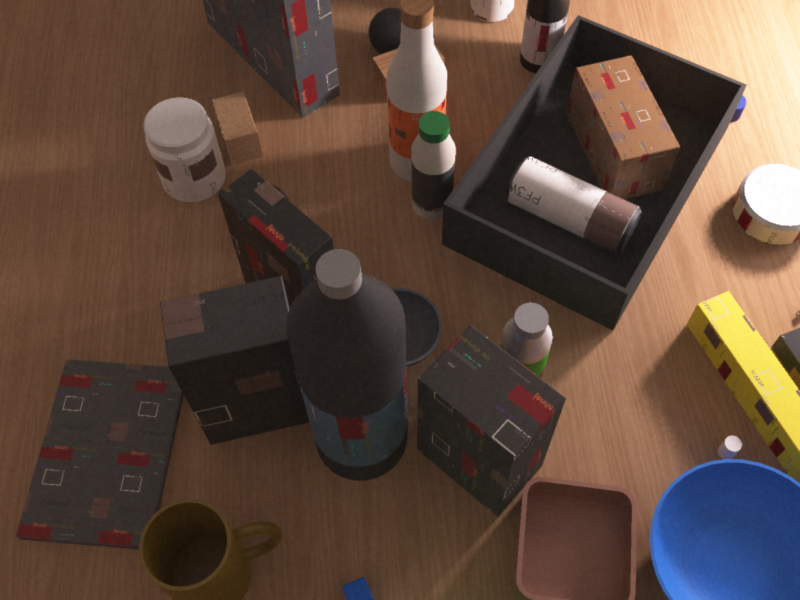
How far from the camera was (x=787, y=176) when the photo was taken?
0.998 metres

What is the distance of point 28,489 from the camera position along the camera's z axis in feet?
2.886

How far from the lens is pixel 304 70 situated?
3.383 ft

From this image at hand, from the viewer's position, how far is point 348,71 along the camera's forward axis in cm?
112.4

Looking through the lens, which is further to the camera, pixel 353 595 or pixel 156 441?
pixel 156 441

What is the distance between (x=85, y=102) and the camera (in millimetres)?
1107

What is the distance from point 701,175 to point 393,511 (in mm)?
506

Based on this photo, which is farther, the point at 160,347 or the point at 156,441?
the point at 160,347

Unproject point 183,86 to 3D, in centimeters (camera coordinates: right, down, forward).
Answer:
(-25.6, -25.2, 111.7)

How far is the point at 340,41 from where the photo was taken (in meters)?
1.148

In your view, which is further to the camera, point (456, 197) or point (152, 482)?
point (456, 197)

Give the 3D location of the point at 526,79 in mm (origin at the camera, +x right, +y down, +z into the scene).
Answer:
(149, -260, 1115)

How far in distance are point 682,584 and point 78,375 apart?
0.596m

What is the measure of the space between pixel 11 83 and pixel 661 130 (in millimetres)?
751

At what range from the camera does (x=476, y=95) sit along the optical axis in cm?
110.4

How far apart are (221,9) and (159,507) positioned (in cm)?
57.5

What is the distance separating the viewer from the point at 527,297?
97.2 cm
